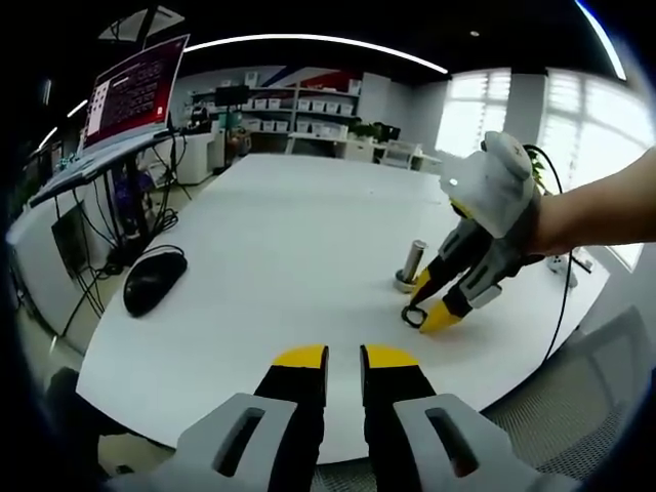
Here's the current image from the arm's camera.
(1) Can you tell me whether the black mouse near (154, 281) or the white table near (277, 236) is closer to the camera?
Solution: the black mouse
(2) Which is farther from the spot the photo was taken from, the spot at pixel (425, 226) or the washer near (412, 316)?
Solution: the spot at pixel (425, 226)
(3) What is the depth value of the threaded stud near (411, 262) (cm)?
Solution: 26.1 cm
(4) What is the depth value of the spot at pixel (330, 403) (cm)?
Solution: 14.6 cm
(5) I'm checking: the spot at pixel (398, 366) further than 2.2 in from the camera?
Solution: yes
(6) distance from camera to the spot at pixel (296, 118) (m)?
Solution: 4.449 m
